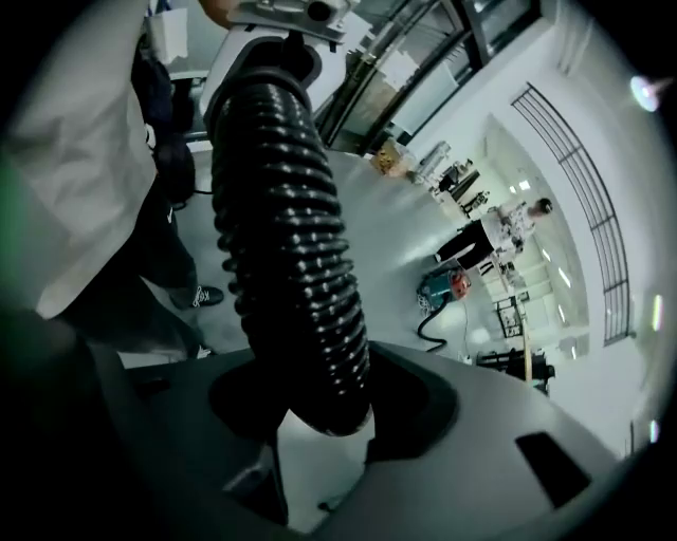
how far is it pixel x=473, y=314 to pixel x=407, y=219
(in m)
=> About 1.91 m
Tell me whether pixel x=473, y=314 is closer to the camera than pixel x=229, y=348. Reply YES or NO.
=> NO
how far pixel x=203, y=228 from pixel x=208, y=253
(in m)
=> About 0.19 m
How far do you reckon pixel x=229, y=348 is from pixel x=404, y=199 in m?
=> About 2.84 m
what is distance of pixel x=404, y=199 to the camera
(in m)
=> About 2.40 m
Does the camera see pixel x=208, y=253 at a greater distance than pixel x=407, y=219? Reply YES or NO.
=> NO
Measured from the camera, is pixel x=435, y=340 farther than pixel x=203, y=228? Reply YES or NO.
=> YES
